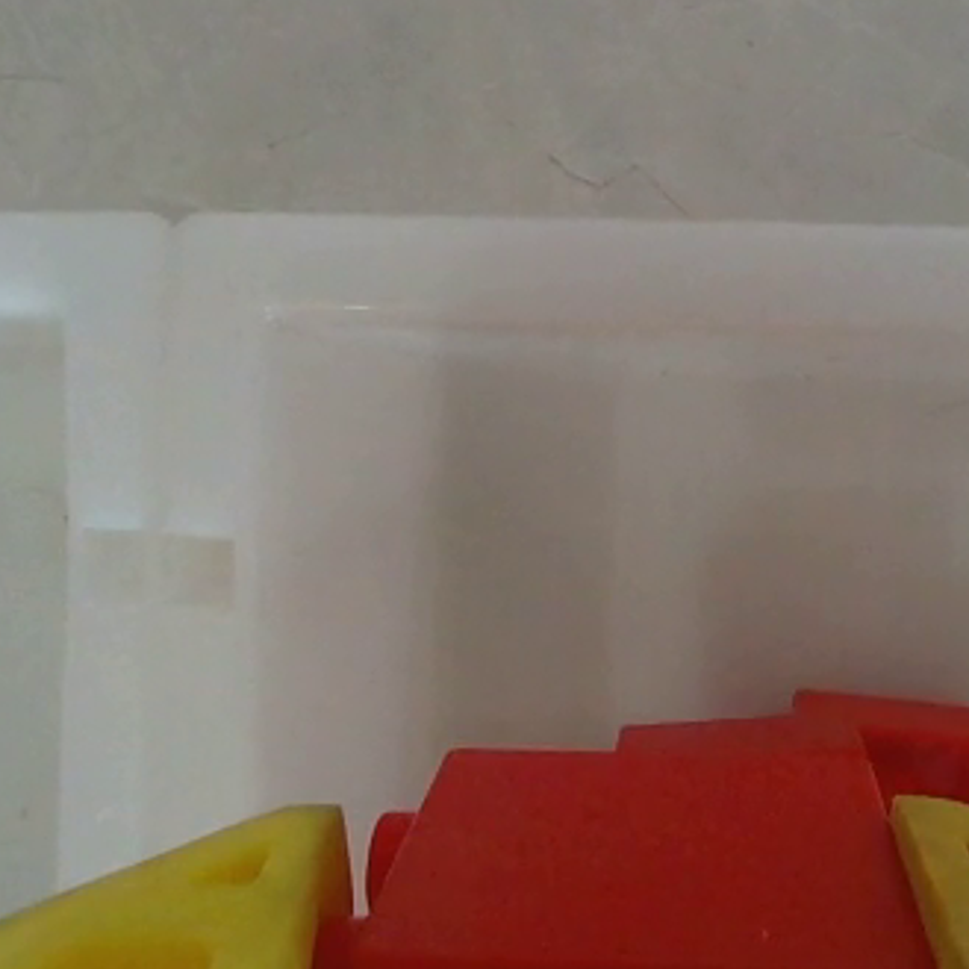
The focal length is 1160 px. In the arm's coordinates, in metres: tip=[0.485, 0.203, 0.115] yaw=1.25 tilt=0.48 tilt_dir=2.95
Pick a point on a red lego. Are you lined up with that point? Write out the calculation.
Red lego: at (643, 861)
Going straight down, the gripper lands at: (617, 876)
Offset right in the picture: about 0.003 m
Offset up in the picture: about 0.005 m
Picture right, in the arm's axes = (cos(yaw), sin(yaw)) = (cos(1.25), sin(1.25)) = (0.315, 0.949)
Picture up, in the arm's axes = (-sin(yaw), cos(yaw)) = (-0.949, 0.315)
Move = offset right * picture right + offset up * picture up = 0.003 * (0.315, 0.949) + 0.005 * (-0.949, 0.315) = (-0.004, 0.004) m
Goal = tip + move = (0.485, 0.203) + (-0.004, 0.004) = (0.481, 0.207) m
Length of the move = sqrt((-0.004)^2 + 0.004^2) = 0.006 m
Lined up (within 0.02 m)? 0.006 < 0.02, so yes
